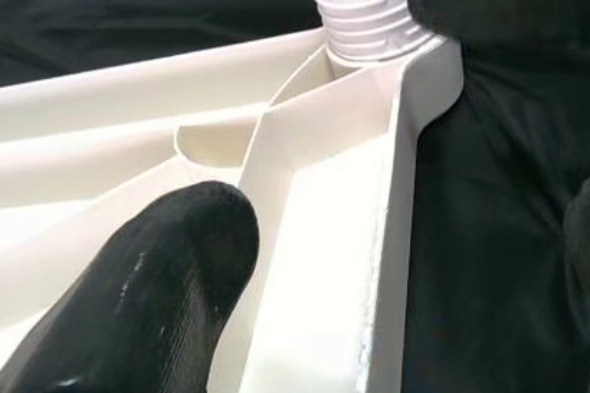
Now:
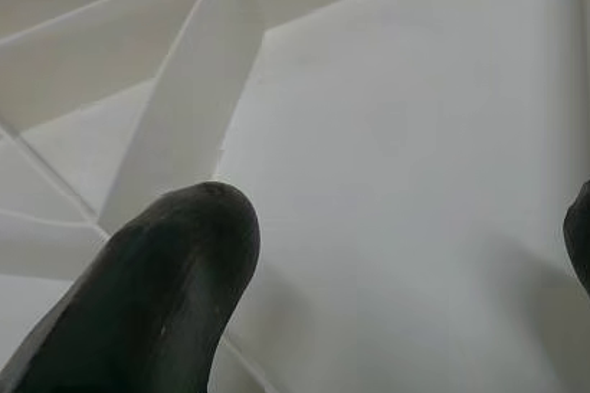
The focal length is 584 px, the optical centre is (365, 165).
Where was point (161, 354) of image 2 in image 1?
on the gripper
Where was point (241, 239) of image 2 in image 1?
on the gripper
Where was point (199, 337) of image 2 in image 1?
on the gripper
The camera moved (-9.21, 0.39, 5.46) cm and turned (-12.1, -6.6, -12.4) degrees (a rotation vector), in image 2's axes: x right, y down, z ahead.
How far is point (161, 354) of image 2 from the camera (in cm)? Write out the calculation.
Same point in image 1: it moves with the camera, so can't triangulate
Estimated depth ≈ 6.4 cm
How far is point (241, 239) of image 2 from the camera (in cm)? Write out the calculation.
Same point in image 1: it moves with the camera, so can't triangulate
Estimated depth ≈ 9.3 cm
